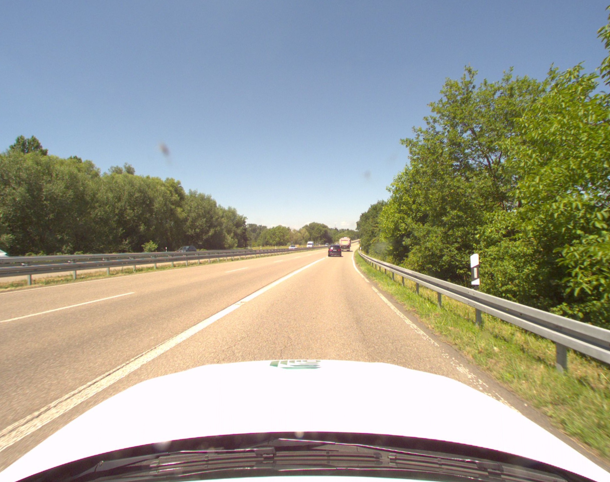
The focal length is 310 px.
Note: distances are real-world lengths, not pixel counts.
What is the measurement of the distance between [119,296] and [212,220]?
182 feet

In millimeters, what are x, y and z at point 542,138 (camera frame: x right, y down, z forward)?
(4440, -1906, 6116)

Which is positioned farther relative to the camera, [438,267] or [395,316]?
[438,267]

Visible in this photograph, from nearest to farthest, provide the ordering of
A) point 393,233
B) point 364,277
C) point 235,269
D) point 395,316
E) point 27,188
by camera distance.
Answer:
point 395,316 < point 364,277 < point 235,269 < point 393,233 < point 27,188

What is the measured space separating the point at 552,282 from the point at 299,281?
28.2 ft

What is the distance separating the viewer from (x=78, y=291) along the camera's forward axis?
9659 mm

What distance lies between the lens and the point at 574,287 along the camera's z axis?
183 inches

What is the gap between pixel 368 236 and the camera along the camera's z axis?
65151 millimetres

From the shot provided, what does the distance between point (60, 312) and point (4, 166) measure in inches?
1343

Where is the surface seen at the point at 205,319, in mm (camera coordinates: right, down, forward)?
(-1995, 1541, 6123)

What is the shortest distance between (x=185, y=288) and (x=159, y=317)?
4243 millimetres

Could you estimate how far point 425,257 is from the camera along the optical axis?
13093 millimetres

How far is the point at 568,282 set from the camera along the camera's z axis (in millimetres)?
4830

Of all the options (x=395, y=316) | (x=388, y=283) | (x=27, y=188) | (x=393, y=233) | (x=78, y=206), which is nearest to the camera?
(x=395, y=316)

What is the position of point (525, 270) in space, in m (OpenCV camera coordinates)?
(3.99, 0.54, 5.90)

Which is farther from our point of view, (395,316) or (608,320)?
(395,316)

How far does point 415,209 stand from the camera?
723 inches

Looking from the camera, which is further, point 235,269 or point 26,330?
point 235,269

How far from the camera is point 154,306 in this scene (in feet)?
23.8

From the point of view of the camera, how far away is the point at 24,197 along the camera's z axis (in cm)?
2866

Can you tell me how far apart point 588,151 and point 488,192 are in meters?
5.94

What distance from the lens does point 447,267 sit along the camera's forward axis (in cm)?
1371

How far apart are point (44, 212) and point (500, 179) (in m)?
38.3
